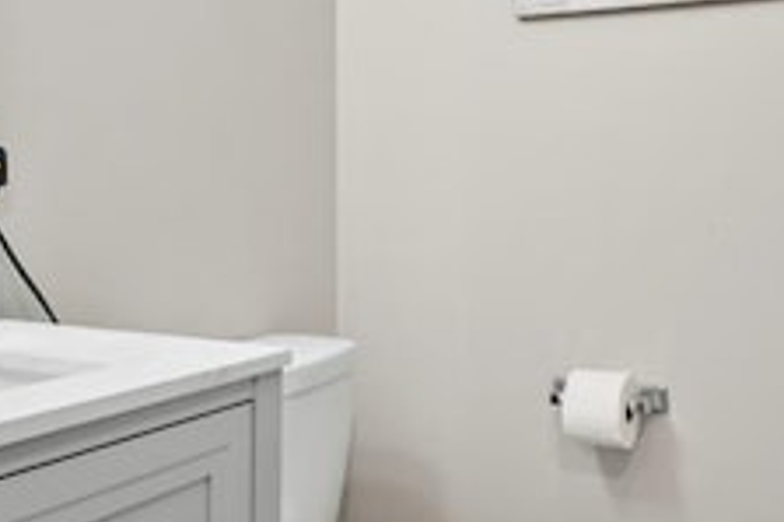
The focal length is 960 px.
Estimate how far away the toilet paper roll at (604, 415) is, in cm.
169.8
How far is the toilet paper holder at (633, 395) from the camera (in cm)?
174.5
